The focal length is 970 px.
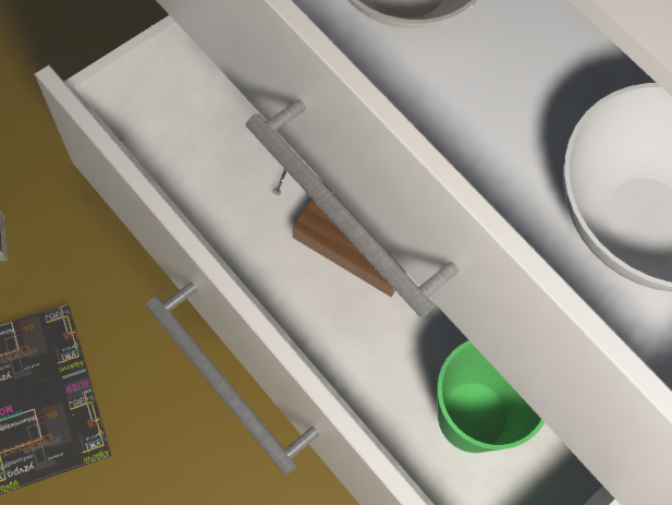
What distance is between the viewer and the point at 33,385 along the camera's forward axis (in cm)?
104.9

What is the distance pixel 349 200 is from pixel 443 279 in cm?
10.7

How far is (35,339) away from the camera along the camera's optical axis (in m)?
1.067

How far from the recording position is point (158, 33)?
731 mm

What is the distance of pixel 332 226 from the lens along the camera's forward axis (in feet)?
2.537

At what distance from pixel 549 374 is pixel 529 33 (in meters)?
0.276

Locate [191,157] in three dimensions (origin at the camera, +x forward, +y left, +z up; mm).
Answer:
(813, 121, 79)

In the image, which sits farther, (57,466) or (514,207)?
(57,466)

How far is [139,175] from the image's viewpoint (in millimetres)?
658

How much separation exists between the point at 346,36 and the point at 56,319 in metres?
0.551

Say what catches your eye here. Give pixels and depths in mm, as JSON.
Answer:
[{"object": "cup", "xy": [481, 405], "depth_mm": 743}, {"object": "book", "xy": [33, 399], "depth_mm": 1043}]

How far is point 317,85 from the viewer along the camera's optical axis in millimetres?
549

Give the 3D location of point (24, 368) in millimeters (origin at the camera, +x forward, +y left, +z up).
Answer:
(1055, 335, -124)

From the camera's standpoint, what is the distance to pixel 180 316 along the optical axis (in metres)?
1.098

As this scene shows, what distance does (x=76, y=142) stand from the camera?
722mm

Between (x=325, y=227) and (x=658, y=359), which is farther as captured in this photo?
(x=325, y=227)

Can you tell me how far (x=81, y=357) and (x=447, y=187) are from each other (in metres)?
0.673
